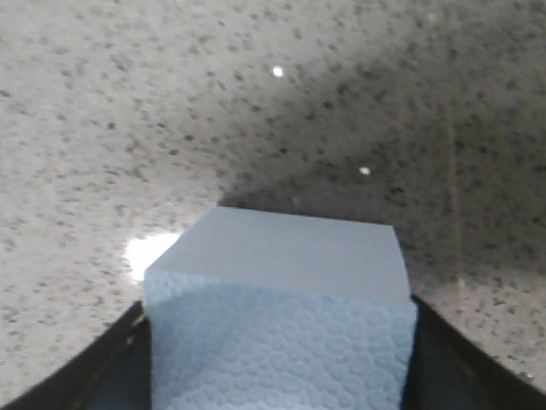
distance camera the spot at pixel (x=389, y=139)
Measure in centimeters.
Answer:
15.6 cm.
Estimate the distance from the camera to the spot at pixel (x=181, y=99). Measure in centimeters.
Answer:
16.3 cm.
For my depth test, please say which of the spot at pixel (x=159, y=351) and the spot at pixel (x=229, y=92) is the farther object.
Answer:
The spot at pixel (x=229, y=92).
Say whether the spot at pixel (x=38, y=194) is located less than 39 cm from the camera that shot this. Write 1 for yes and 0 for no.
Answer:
1
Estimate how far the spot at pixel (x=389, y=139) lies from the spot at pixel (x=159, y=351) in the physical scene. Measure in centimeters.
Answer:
9.3 cm.
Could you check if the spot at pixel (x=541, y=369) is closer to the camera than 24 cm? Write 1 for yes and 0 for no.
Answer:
1
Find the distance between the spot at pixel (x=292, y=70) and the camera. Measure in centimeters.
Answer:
15.6 cm.
